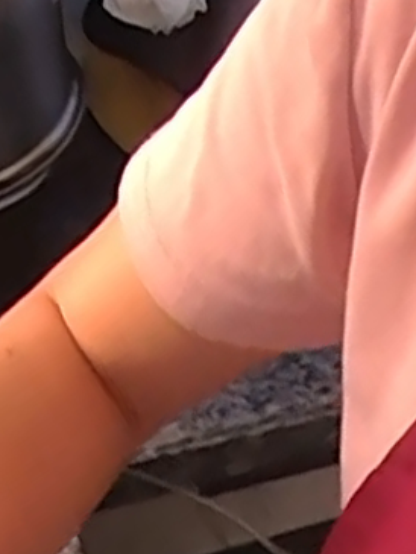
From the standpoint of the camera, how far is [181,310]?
1.068 ft

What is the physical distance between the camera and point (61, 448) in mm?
363

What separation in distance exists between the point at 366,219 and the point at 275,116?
0.153ft

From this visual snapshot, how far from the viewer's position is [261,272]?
1.010 ft

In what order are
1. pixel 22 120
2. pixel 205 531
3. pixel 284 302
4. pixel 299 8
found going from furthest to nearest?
pixel 205 531 > pixel 22 120 > pixel 284 302 > pixel 299 8

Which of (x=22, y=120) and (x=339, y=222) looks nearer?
(x=339, y=222)

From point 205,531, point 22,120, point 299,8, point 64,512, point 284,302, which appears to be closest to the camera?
point 299,8

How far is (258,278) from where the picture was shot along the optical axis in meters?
0.31

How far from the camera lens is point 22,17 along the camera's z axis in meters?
0.60

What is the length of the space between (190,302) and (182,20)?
48.5 centimetres

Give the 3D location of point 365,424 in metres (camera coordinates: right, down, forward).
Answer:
(0.044, 0.041, 0.273)

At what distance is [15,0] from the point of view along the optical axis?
1.951 feet

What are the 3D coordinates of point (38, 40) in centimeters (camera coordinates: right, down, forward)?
(-11.4, -15.9, 62.5)

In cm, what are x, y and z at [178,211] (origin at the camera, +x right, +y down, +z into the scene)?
(-1.0, -2.2, 31.4)

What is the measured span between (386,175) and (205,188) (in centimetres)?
7.6

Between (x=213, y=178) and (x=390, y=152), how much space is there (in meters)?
0.07

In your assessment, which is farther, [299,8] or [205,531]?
[205,531]

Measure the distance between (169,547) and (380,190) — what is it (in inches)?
21.79

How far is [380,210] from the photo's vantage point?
0.25 m

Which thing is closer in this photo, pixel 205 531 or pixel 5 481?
pixel 5 481

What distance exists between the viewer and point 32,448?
0.35m

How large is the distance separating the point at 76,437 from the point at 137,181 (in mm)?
102

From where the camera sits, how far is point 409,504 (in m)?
0.23
